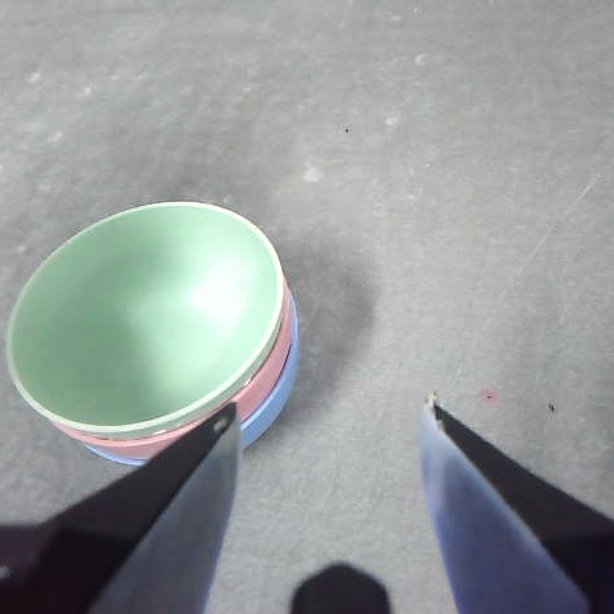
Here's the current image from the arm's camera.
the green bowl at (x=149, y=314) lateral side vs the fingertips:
left
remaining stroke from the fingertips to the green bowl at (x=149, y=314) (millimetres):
258
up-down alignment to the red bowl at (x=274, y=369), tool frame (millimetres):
70 down
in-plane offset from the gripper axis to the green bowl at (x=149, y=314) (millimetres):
124 to the left; 75 down
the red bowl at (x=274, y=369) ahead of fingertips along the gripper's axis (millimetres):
169
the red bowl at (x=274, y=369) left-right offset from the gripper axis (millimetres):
31 to the left
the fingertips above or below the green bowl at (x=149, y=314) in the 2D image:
below
